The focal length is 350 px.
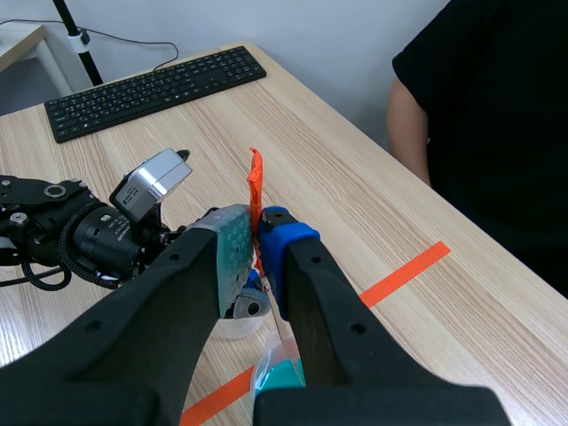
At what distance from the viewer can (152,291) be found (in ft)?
0.24

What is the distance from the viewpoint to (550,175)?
52.8 centimetres

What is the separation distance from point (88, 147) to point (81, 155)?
0.069 feet

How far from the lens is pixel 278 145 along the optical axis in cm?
60.4

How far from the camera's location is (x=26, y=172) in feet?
1.85

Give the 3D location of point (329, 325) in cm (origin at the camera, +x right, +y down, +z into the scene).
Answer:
(0.8, 2.2, 6.8)

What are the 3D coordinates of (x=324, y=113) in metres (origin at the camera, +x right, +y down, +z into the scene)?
(0.066, -0.187, 0.659)

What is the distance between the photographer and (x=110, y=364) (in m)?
0.06

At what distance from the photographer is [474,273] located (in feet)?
1.50

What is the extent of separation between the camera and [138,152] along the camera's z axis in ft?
1.95

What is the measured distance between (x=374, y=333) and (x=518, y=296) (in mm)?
468

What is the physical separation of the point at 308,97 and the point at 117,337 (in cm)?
68.0

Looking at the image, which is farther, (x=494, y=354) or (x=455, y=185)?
(x=455, y=185)

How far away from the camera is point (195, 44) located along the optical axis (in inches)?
33.52

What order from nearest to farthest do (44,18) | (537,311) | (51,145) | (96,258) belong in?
1. (96,258)
2. (537,311)
3. (51,145)
4. (44,18)

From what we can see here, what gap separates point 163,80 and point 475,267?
2.142 ft

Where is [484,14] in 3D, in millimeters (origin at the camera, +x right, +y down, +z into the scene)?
(296, -299, 520)

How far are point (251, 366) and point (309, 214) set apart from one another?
225mm

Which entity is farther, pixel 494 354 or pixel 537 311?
pixel 537 311

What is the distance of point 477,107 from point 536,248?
260 mm

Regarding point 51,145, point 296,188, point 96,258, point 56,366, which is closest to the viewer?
point 56,366

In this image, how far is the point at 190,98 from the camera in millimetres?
678

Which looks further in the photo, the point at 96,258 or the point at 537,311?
the point at 537,311
